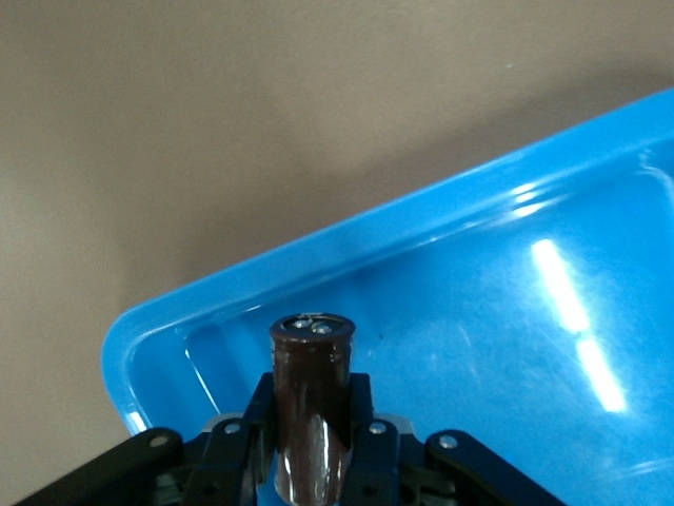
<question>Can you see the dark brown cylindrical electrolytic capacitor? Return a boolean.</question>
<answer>True</answer>
